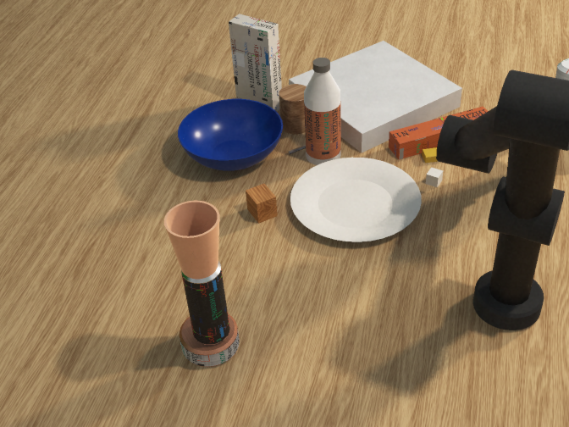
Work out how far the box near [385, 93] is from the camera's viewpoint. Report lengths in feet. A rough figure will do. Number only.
5
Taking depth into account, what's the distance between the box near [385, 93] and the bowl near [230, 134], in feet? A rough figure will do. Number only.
1
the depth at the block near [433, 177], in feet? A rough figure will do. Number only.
5
